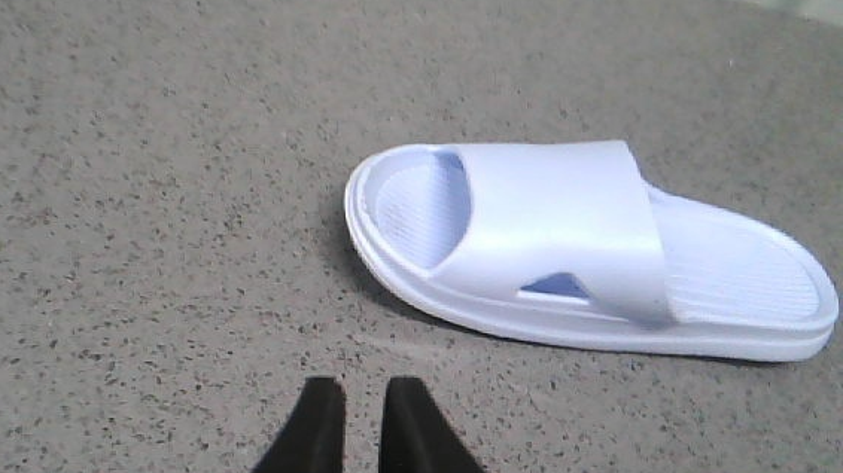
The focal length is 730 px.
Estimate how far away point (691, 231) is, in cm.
35.3
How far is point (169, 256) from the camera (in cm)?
29.5
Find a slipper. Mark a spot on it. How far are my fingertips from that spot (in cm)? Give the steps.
Where the fingertips would meet: at (364, 430), depth: about 11.6 cm
Slipper: at (526, 243), depth: about 29.3 cm
Ahead = object depth - fingertip depth = 29.3 - 11.6 = 17.7 cm
Right of the fingertips: about 6.4 cm
Down from the fingertips: about -2.5 cm
Straight-line distance = sqrt(ahead^2 + right^2 + down^2) = sqrt(17.7^2 + 6.4^2 + (-2.5)^2) = 19.0 cm
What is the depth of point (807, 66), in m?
0.574
